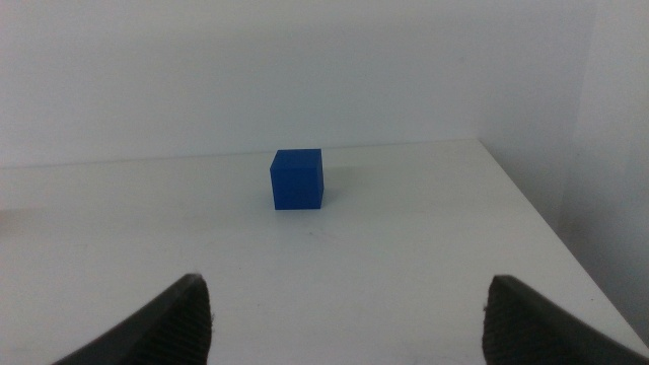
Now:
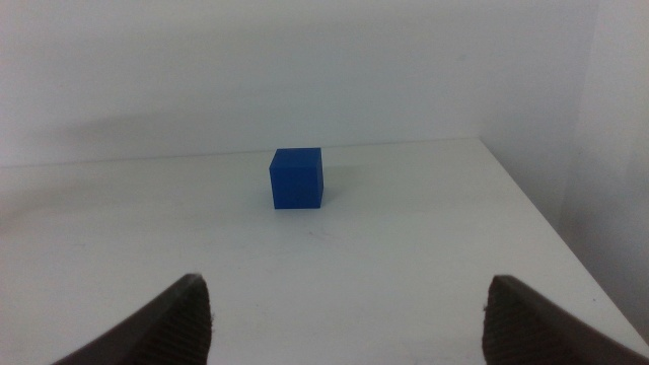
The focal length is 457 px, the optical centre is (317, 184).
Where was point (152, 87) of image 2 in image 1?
[153, 88]
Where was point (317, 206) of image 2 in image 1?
[318, 207]
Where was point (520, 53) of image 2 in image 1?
[519, 54]
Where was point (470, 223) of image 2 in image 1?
[469, 224]
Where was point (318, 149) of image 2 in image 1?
[319, 150]
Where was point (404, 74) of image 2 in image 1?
[403, 75]
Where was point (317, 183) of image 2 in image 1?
[318, 183]
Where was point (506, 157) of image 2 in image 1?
[505, 158]
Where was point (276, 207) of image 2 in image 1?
[276, 208]
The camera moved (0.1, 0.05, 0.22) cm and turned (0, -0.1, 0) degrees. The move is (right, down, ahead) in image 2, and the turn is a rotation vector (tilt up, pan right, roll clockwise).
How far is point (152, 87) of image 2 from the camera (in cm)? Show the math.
In image 1: (153, 88)
Lens distortion: small
Corrected for the turn = (153, 88) rotated by (0, 0.1, 0) degrees = (154, 88)
Parallax in x = 154 − 152 = 2 px, too small to triangulate
Depth by eye ≈ 62.3 cm
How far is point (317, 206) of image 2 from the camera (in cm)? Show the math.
In image 1: (318, 207)
Lens distortion: small
Corrected for the turn = (318, 207) rotated by (0, 0.1, 0) degrees = (319, 207)
Parallax in x = 319 − 317 = 2 px, too small to triangulate
Depth by eye ≈ 49.6 cm
